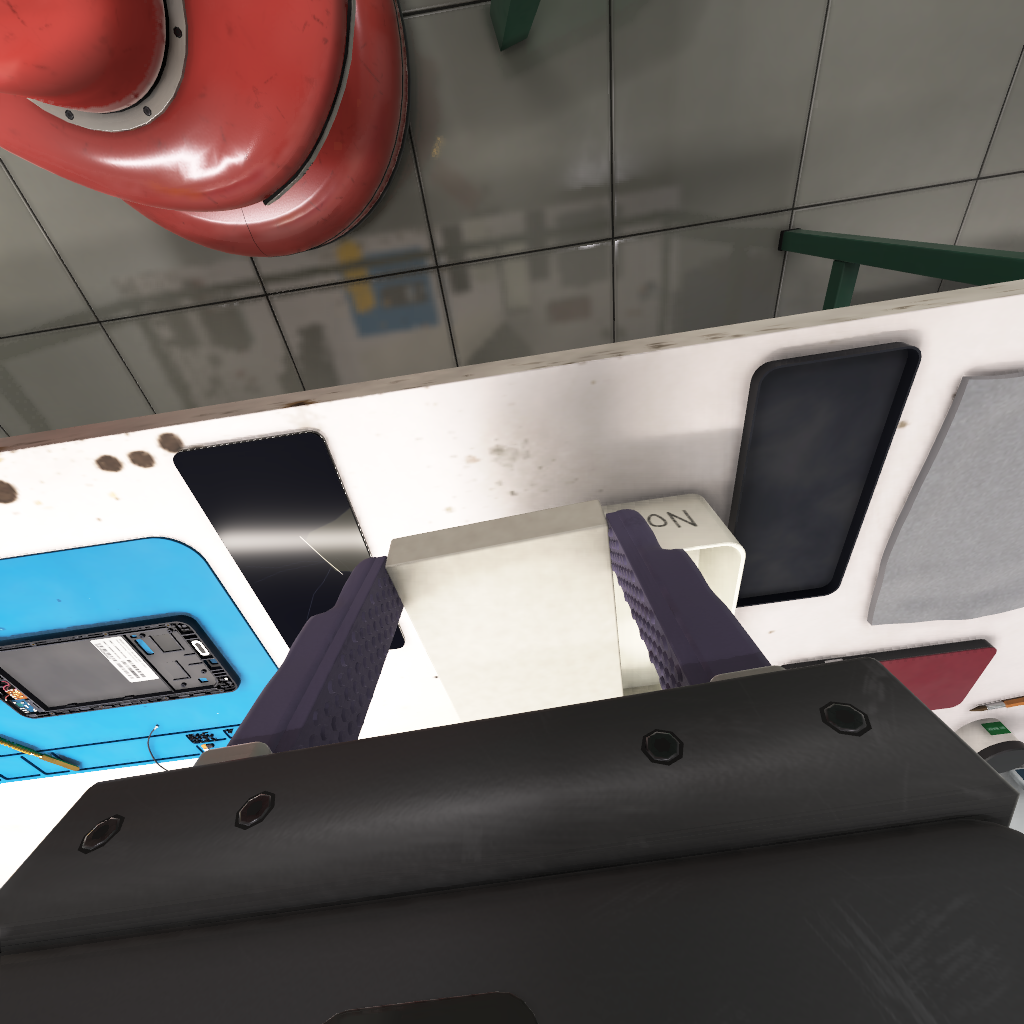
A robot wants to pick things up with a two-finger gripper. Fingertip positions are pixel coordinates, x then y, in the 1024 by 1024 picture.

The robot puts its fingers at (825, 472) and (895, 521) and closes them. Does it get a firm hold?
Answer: No

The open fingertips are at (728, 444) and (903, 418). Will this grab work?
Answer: Yes

